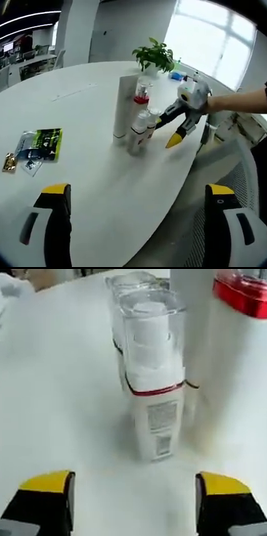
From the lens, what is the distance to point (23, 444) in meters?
0.18

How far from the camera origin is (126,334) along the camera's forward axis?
90 mm

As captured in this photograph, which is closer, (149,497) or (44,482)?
(44,482)

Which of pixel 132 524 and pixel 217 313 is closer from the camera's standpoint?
pixel 217 313

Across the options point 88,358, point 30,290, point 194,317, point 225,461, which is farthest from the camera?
point 30,290

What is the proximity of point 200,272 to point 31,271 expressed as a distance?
191.8 centimetres

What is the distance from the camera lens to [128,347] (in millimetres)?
94

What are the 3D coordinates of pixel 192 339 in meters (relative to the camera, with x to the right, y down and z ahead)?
(0.041, -0.043, 0.140)

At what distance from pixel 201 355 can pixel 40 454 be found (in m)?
0.16

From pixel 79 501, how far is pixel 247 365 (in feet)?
0.47

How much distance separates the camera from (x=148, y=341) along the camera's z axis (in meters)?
0.09

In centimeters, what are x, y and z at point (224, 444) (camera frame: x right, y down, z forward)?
(7.3, 3.6, 16.3)

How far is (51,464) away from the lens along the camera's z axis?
0.17 metres

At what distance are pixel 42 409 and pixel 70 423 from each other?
0.132ft

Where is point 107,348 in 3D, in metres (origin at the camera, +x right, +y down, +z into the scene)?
(-0.033, -0.070, 0.273)

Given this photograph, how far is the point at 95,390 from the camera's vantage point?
22.4cm

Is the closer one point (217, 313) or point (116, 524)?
point (217, 313)

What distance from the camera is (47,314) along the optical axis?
0.38 metres

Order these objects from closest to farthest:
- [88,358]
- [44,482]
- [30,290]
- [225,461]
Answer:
[44,482]
[225,461]
[88,358]
[30,290]

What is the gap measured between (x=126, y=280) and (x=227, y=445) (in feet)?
0.48

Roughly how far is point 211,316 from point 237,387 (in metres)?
0.04

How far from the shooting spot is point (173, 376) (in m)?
0.10

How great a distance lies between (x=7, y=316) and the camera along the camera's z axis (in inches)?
16.05
